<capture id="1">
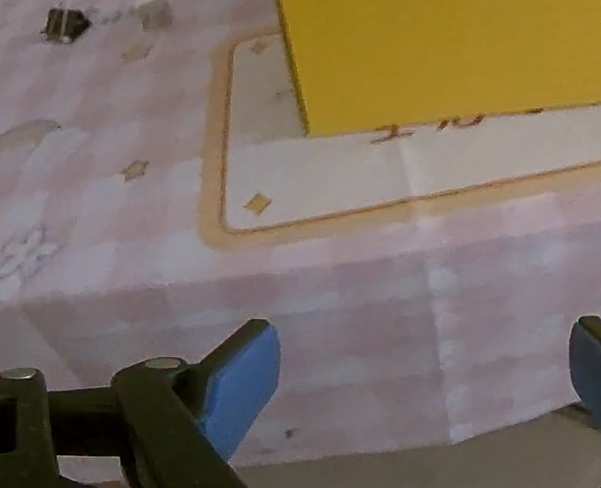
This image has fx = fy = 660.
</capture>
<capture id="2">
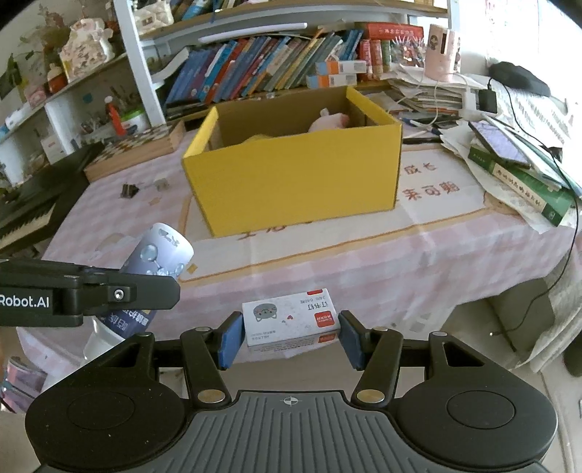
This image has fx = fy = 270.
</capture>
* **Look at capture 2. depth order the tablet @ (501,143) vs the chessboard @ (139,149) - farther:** The chessboard.
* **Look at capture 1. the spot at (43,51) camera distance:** 50 centimetres.
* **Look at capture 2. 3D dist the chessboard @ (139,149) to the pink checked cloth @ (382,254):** 61 centimetres.
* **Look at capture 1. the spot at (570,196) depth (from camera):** 29 centimetres.
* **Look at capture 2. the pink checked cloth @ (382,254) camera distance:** 29 centimetres.
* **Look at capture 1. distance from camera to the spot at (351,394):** 35 centimetres.
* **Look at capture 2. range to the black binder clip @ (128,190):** 47 centimetres.
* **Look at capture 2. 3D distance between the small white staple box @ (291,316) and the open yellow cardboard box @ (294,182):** 19 centimetres.
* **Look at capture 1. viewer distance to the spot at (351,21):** 30 centimetres.
